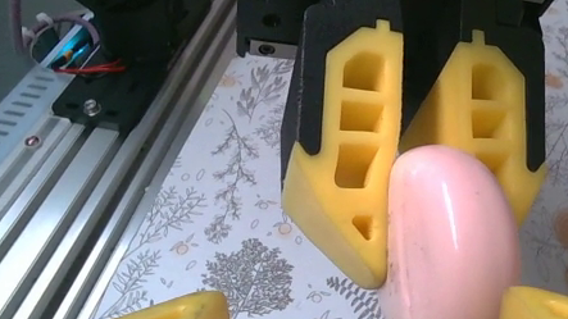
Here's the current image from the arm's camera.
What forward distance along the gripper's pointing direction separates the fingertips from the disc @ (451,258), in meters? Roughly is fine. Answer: roughly 0.01 m
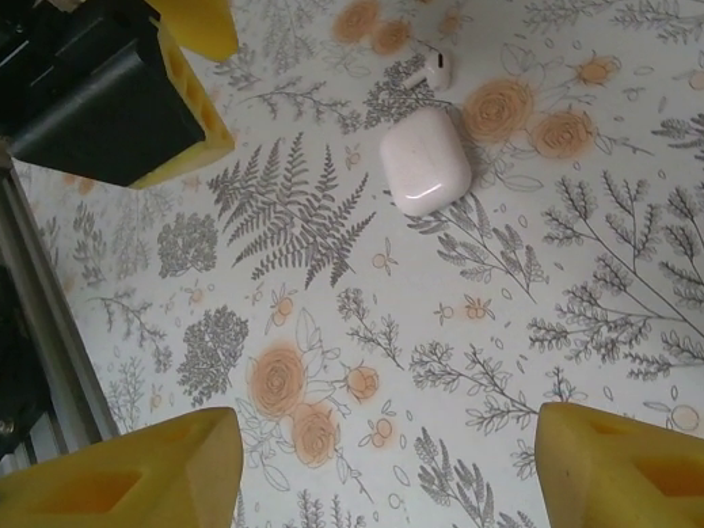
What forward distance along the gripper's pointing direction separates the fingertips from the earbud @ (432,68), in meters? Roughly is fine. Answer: roughly 0.25 m
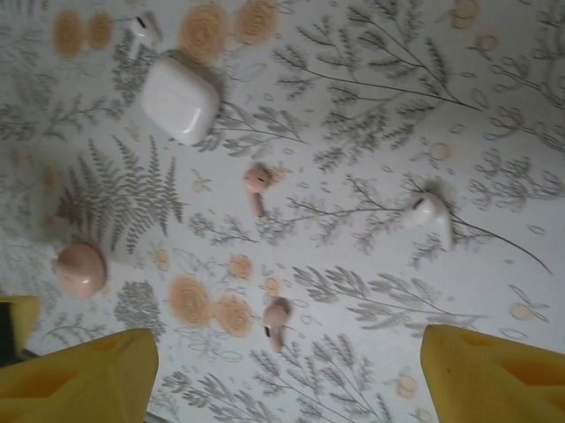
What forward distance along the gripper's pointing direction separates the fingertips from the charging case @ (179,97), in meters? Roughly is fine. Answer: roughly 0.16 m
